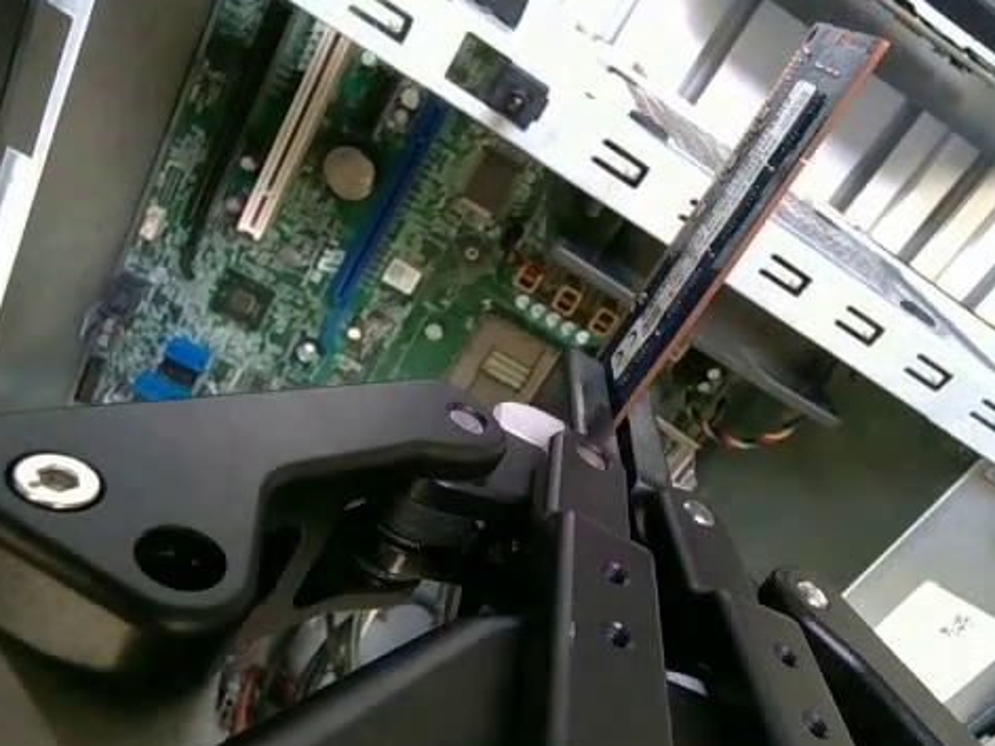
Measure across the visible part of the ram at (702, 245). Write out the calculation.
Actual size ≈ 6.7 cm
Edge pixels: (605, 386), (854, 30)
Size in pixels = √((854 - 605)² + (386 - 30)²) = 434 px
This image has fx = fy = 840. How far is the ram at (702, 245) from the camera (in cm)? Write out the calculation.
Distance from the camera = focal length × actual size / size in pixels = 840 × 6.7 / 434 = 13.0 cm
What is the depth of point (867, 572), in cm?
24.6
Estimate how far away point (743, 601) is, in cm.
9.8
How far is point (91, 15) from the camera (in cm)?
16.2
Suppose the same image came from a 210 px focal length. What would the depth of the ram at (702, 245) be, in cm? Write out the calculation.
Distance from the camera = focal length × actual size / size in pixels = 210 × 6.7 / 434 = 3.2 cm
